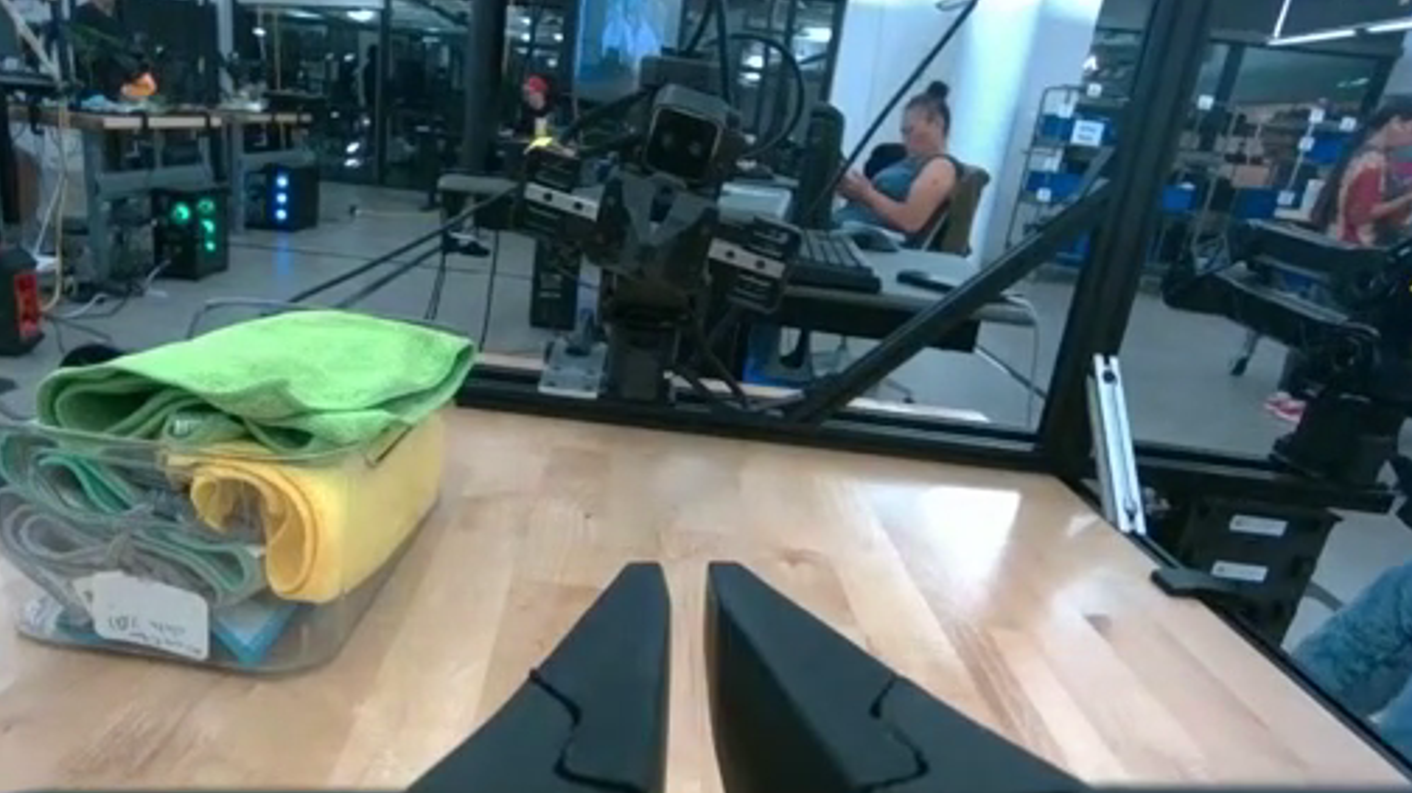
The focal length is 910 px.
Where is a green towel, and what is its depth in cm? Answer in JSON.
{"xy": [189, 390], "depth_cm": 35.2}
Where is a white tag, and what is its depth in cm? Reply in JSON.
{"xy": [144, 612], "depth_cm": 38.4}
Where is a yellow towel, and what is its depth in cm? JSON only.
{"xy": [345, 511], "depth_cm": 38.6}
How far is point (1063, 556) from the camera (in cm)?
61.0
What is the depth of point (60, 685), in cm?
37.4
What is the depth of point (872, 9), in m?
3.908
